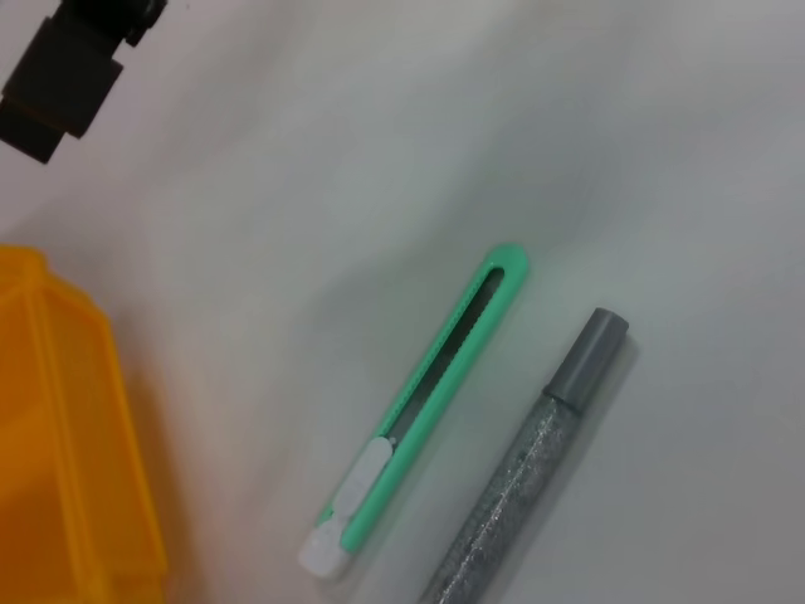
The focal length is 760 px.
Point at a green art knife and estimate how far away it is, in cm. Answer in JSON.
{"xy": [428, 410], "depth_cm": 25.6}
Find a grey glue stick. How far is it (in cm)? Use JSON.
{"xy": [528, 491], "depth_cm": 23.2}
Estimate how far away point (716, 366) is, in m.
0.234
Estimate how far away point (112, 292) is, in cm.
35.1
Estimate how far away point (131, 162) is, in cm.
38.3
